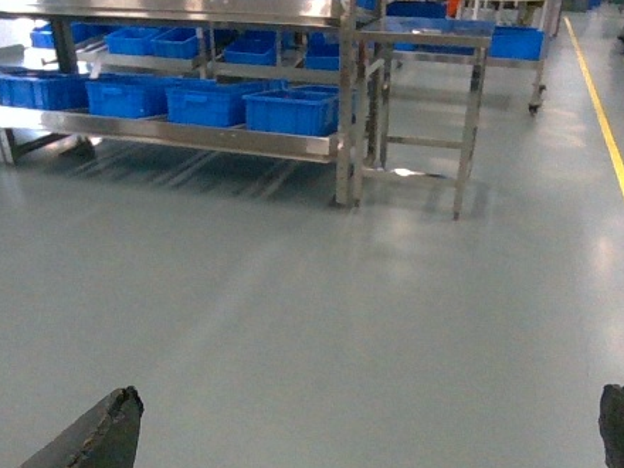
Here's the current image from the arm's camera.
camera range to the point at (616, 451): 0.3 feet
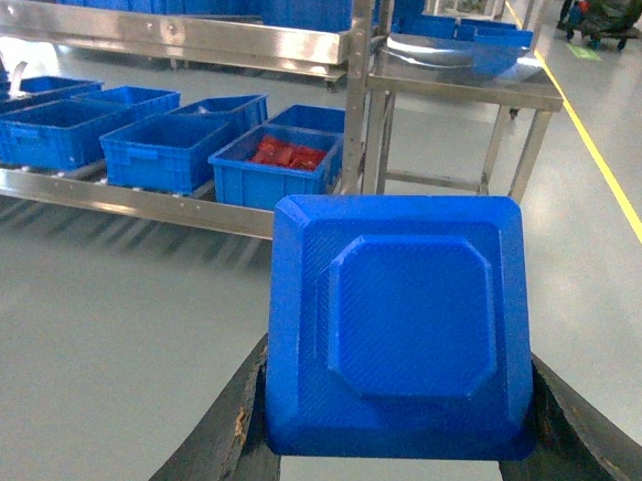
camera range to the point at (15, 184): 5.3 feet
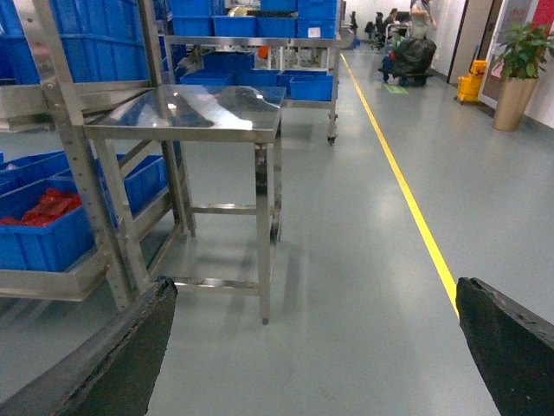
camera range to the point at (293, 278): 5.3 feet
